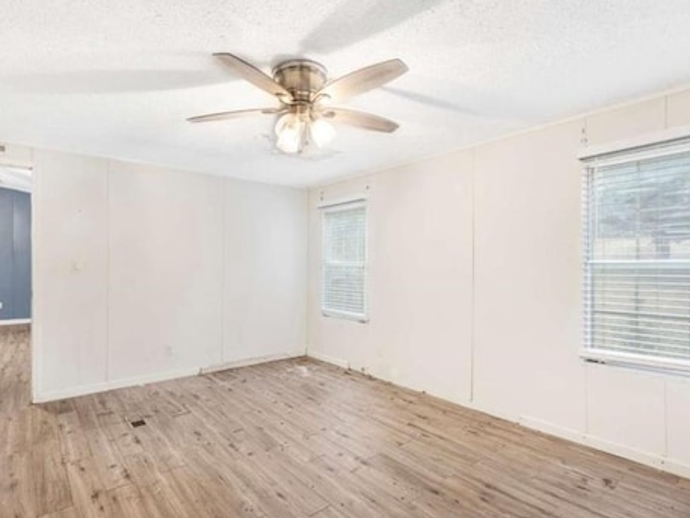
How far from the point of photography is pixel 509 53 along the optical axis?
210 centimetres

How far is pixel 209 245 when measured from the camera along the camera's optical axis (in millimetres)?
4516

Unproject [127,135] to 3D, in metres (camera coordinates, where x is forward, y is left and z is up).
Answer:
(3.08, 1.86, 1.05)

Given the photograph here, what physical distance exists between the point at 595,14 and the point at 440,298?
8.41 feet

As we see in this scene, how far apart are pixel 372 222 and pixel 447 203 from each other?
98 centimetres

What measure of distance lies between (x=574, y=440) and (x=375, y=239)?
2558 millimetres

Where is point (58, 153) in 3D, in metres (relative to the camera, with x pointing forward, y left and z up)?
(3.45, 2.80, 1.03)

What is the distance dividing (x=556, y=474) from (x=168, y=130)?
369 centimetres

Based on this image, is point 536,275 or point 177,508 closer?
point 177,508

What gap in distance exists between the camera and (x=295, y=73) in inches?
79.3

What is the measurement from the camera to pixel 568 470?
2632 mm

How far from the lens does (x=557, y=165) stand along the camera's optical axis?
317cm

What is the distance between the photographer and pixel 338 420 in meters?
3.24

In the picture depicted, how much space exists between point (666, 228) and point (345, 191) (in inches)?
122

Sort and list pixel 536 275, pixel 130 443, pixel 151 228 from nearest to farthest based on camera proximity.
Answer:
pixel 130 443 → pixel 536 275 → pixel 151 228

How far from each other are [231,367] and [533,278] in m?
3.44

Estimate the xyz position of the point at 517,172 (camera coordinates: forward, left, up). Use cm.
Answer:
(340, -140, 71)

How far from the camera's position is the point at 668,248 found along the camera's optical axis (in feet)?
8.88

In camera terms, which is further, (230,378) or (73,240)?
(230,378)

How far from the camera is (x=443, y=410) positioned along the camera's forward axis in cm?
358

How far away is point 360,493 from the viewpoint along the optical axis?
223 centimetres

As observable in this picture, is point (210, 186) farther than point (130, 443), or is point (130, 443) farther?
point (210, 186)

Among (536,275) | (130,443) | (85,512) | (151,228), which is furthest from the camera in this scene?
(151,228)
